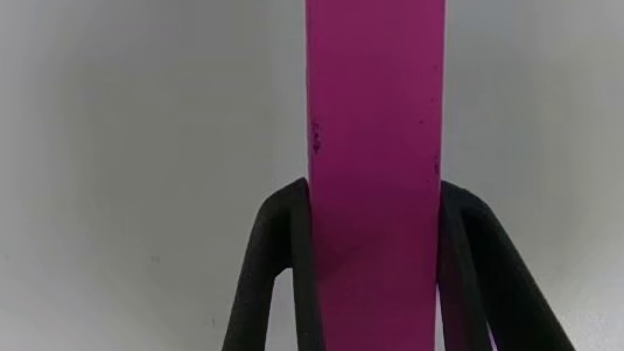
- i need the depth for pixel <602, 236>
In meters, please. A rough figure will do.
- approximately 0.15 m
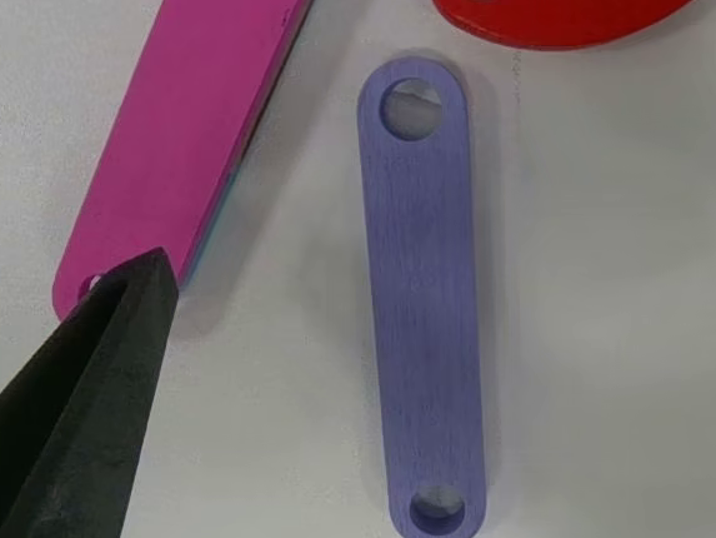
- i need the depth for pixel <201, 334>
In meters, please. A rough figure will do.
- approximately 0.15 m
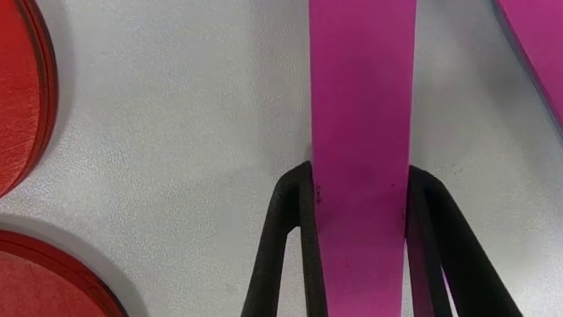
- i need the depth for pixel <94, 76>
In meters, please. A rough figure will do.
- approximately 0.12 m
